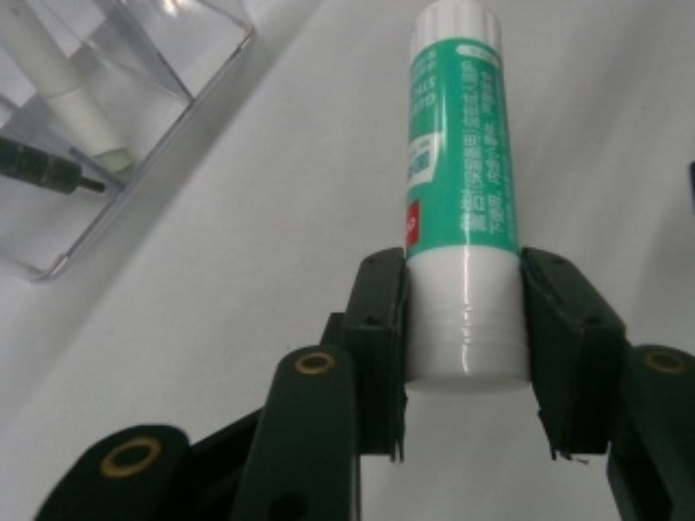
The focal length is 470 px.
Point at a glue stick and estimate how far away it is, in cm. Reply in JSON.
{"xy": [468, 354], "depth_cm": 7.5}
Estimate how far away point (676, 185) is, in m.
0.17
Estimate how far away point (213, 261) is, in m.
0.16
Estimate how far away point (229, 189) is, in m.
0.17
